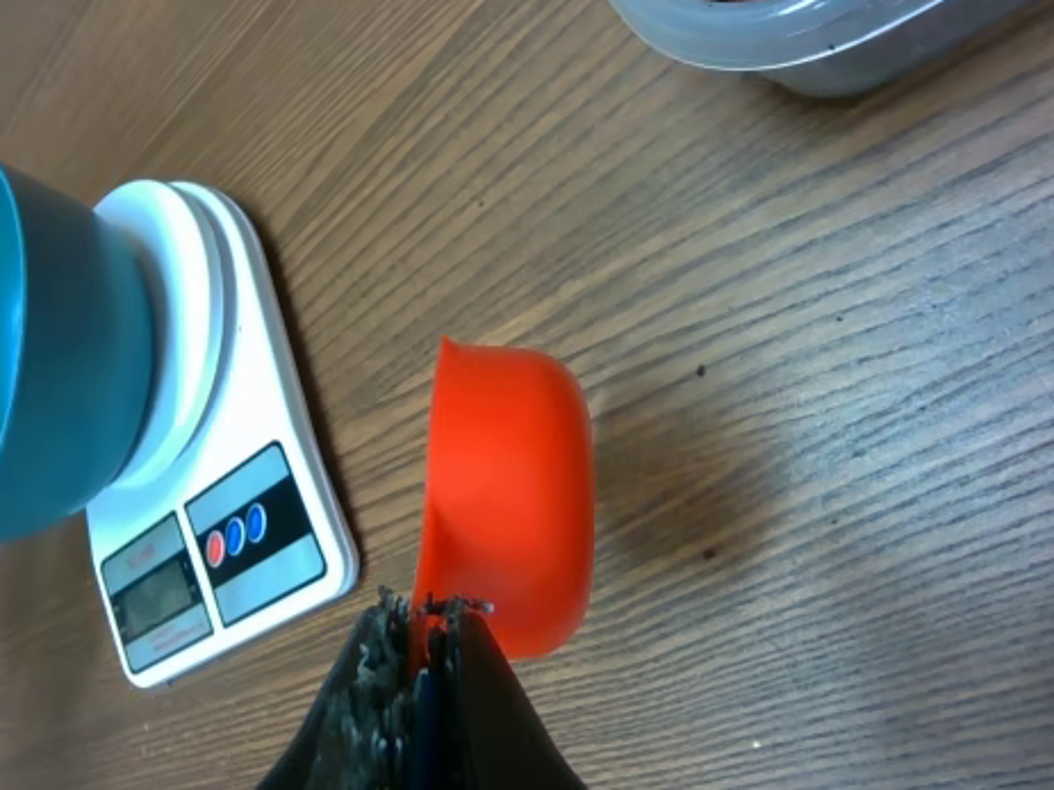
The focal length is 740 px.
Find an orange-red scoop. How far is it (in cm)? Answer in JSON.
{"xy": [506, 554], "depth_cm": 12.5}
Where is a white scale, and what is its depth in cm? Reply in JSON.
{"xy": [224, 552], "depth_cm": 30.2}
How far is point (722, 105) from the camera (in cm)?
21.7
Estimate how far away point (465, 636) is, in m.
0.082
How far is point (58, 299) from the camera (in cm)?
26.0
